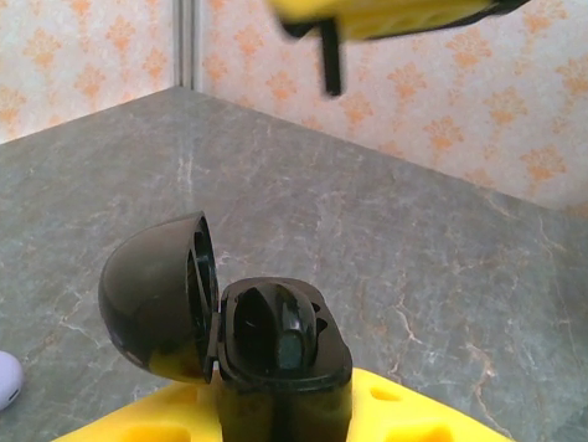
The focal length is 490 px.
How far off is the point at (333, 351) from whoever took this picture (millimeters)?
From the viewpoint of this photo, the point at (333, 351) is 71 mm away.
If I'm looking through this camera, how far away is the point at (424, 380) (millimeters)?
In camera coordinates, the point at (424, 380) has a depth of 382 mm.
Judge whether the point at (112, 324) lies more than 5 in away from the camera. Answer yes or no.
no
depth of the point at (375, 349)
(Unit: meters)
The point at (375, 349) is at a depth of 0.403 m.
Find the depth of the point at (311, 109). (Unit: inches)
Relative to the camera, the point at (311, 109) sits at a depth of 32.3 in.
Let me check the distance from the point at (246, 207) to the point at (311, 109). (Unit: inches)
Going straight from the point at (246, 207) to the point at (311, 109) covers 12.7 in.
